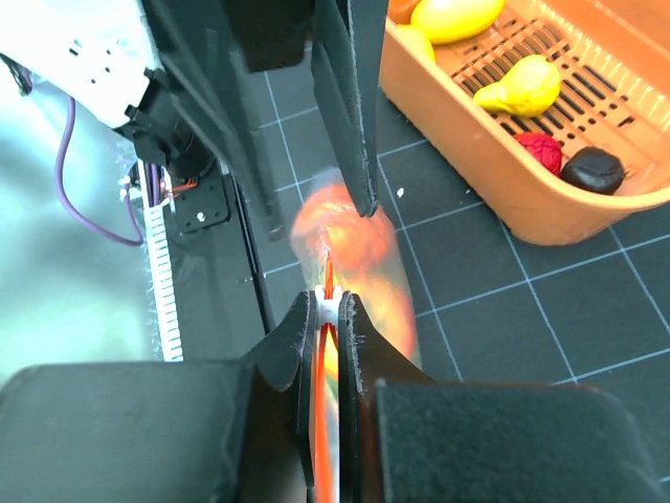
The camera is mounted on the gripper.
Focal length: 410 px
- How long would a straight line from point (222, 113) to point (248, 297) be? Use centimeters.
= 38.5
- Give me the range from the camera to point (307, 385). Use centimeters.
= 9.2
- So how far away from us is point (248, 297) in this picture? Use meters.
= 0.494
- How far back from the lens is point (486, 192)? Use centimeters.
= 43.9
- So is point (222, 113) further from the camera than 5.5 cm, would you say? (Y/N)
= Y
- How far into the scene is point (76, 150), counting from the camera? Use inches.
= 24.0
